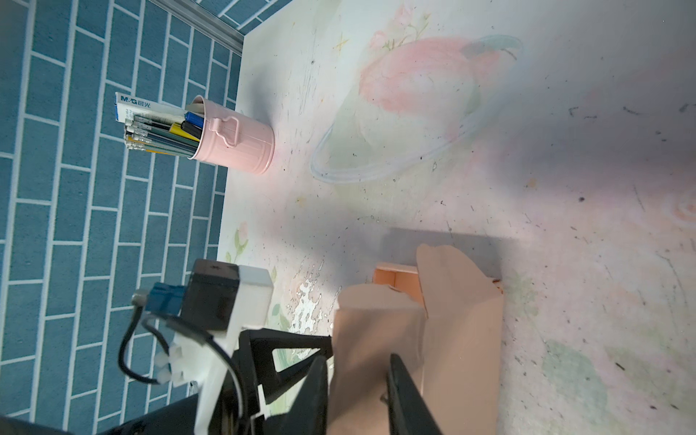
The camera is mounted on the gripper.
Do you think point [190, 124] or point [462, 231] is closer to the camera? point [462, 231]
Do you think point [566, 299] or point [86, 381] is closer to the camera? point [566, 299]
Do you think point [338, 262] or point [478, 41] is closer to the camera? point [478, 41]
Point [294, 100]: more than 30 in from the lens or not? no
